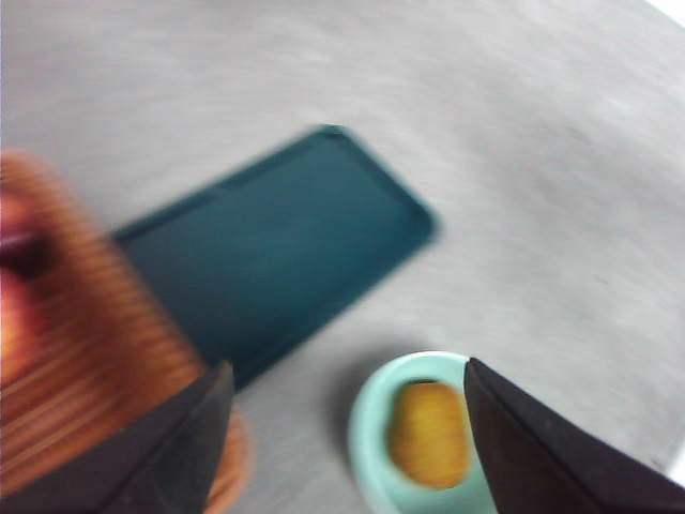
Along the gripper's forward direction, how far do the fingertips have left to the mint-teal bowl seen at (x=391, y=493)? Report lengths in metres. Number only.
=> 0.158
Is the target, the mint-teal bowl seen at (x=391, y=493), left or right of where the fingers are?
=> right
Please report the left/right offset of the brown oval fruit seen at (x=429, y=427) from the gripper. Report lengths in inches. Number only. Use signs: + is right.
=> 2.0
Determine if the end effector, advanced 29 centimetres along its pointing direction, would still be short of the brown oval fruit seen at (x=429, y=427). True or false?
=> false
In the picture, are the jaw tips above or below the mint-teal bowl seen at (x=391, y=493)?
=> above
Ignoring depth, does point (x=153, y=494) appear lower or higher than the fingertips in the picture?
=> lower
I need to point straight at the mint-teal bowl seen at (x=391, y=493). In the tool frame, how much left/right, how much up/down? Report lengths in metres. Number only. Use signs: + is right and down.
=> (0.027, 0.204)
